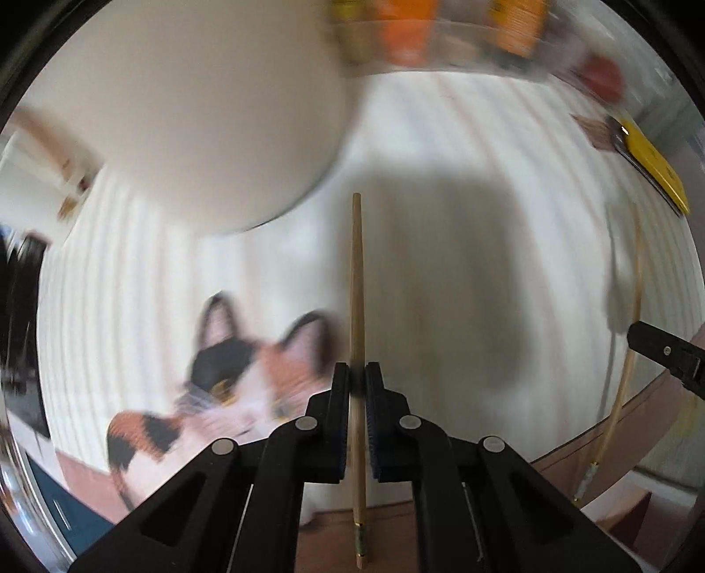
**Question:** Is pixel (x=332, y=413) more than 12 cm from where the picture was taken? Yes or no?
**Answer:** no

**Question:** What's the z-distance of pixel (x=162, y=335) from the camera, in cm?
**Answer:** 16.6 cm

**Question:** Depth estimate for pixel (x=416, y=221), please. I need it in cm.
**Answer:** 16.4 cm

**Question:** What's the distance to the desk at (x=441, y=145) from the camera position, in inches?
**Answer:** 6.9 in

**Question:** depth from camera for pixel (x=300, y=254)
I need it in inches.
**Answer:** 6.5 in

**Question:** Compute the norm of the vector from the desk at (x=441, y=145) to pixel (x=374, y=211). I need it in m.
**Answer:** 0.083 m

